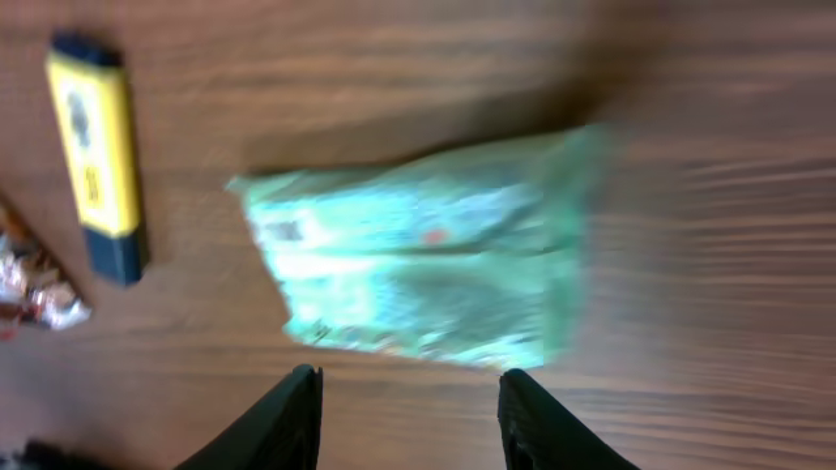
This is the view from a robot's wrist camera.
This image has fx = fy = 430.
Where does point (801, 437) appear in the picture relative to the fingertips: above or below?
Point (801, 437) appears below the fingertips in the picture.

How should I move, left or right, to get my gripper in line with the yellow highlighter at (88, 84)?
Looks like left.

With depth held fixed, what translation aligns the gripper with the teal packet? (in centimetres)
Correction is 0.2 centimeters to the right and 1.0 centimeters up.

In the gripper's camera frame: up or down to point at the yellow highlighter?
Head up to aim at the yellow highlighter.

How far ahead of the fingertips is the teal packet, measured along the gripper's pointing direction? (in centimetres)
Approximately 4.8 centimeters.

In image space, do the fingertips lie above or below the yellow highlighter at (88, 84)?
The fingertips appear below the yellow highlighter at (88, 84) in the camera image.

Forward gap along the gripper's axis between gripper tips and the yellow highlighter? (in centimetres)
Roughly 9.5 centimeters.

